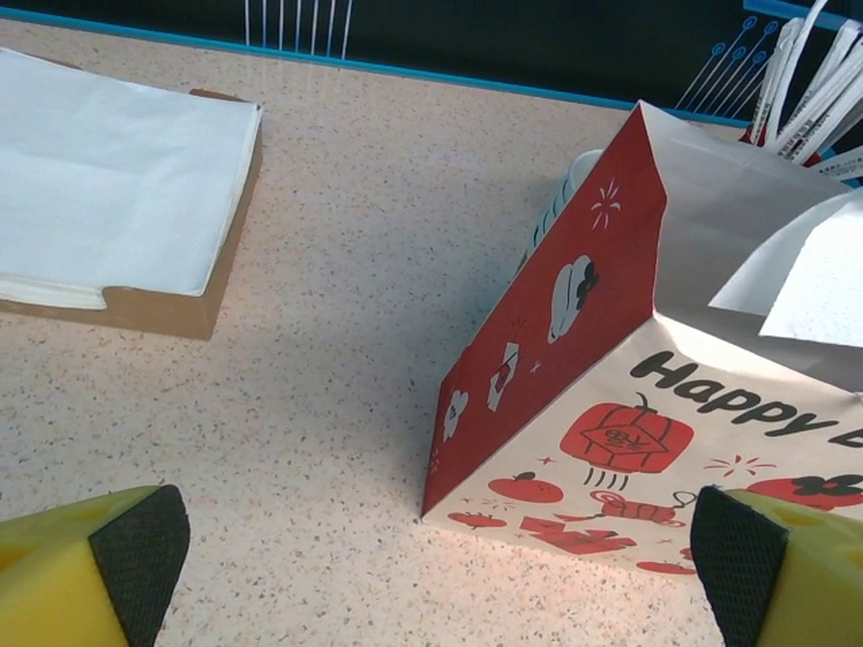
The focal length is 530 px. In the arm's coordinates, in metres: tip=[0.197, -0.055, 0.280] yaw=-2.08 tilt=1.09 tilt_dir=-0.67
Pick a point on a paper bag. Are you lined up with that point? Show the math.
Paper bag: pixel (607, 394)
Where the gripper would land if it went straight down: (312, 623)
Gap right in the image ≈ 0.076 m
Gap up in the image ≈ 0.059 m
Image right, in the arm's axes = (cos(yaw), sin(yaw)) = (cos(-2.08), sin(-2.08)) = (-0.487, -0.873)
Image up, in the arm's axes = (-sin(yaw), cos(yaw)) = (0.873, -0.487)
Move = gap right × image right + gap up × image up = 0.076 × (-0.487, -0.873) + 0.059 × (0.873, -0.487) = (0.014, -0.095) m
Target = tip + move = (0.197, -0.055) + (0.014, -0.095) = (0.211, -0.150) m
Distance to move = √(0.014² + (-0.095)²) = 0.096 m
Lined up (within 0.02 m)? 0.096 ≥ 0.02, so no
